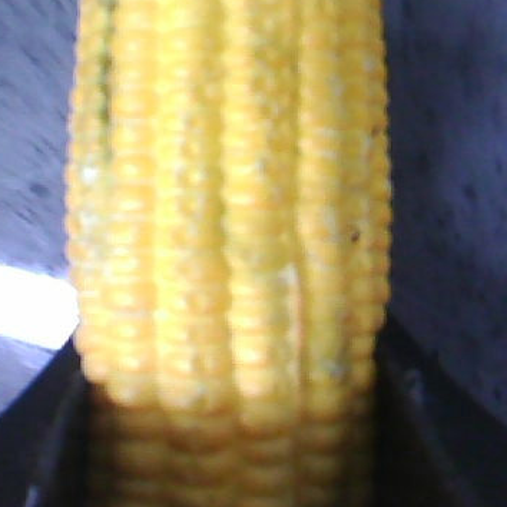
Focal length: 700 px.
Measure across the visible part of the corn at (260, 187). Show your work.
Actual span ~ 4.4 cm
Endpoints: (68, 187), (388, 187)
Apparent span = 388 - 68 = 320 px
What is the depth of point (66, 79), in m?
0.170
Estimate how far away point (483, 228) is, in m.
0.143
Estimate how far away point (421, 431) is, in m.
0.078
